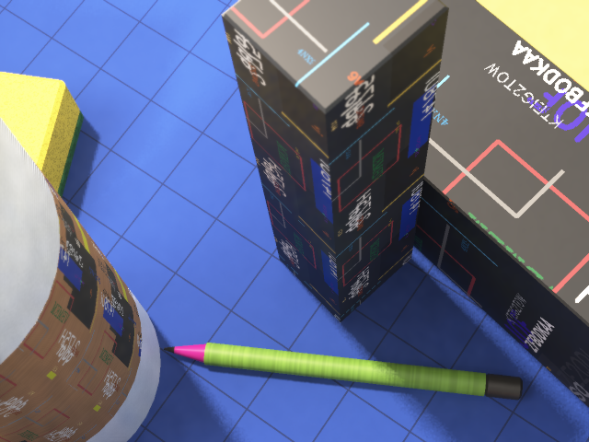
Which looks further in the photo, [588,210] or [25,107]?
[25,107]

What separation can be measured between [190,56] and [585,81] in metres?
0.78

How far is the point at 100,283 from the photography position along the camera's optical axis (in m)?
0.34

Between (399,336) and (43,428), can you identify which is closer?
(43,428)

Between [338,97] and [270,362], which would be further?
[270,362]

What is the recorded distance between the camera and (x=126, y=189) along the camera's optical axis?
0.46 metres

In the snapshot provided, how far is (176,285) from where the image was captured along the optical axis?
0.45m

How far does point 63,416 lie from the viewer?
34.5 centimetres

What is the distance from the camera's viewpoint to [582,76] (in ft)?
3.81

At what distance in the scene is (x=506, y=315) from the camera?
0.41 m

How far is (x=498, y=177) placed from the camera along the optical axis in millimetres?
371

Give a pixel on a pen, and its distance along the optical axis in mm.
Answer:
[353,369], 419 mm

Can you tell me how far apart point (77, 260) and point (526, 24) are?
0.97m

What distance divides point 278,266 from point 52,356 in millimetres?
157

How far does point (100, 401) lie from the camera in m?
0.36

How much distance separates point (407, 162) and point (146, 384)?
0.15 metres

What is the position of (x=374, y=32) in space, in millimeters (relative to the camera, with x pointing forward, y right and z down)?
(253, 20, -46)

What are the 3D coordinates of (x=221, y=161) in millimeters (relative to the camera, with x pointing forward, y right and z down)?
(464, -33, -27)
